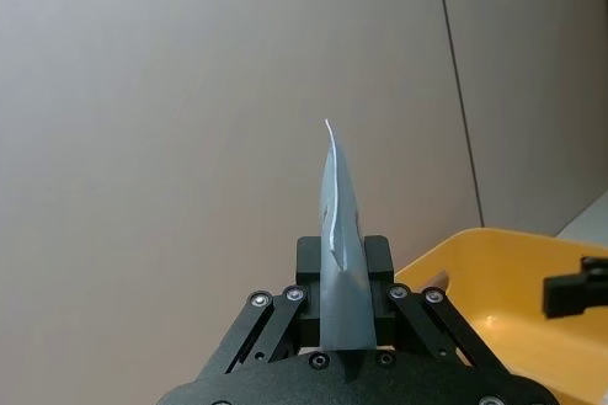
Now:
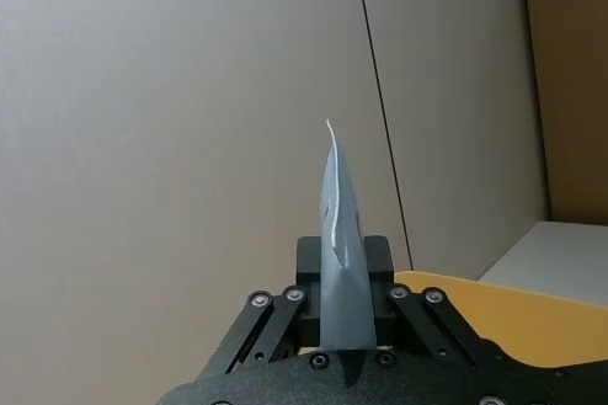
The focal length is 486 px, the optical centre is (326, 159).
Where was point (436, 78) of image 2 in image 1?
[509, 30]
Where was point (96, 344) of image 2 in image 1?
[186, 286]
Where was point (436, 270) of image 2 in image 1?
[509, 226]
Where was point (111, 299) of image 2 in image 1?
[198, 246]
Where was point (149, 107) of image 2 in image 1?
[228, 61]
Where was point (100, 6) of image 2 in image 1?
out of view
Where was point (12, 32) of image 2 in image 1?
out of view
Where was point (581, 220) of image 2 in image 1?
out of view
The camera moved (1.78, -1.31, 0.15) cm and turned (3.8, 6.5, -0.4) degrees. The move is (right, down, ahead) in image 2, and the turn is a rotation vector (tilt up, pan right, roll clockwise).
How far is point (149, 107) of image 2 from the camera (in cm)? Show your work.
Same point in image 1: (228, 61)
Lens distortion: small
Without the rotation = (228, 61) rotated by (-3.8, -6.5, 0.4) degrees = (171, 91)
Shift in x = 171 - 149 = 22 px
Pixels from centre = 171 - 326 = -155 px
Depth = (focal length * move right - pixels from centre * move ahead) / shift = (486 * 1.78 - (-155) * 0.15) / 22 = (865.08 - (-23.25)) / 22 = 888.33 / 22 = 40.4 cm
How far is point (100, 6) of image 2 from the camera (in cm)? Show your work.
Same point in image 1: out of view, so can't triangulate
Estimated depth ~ 36.9 cm
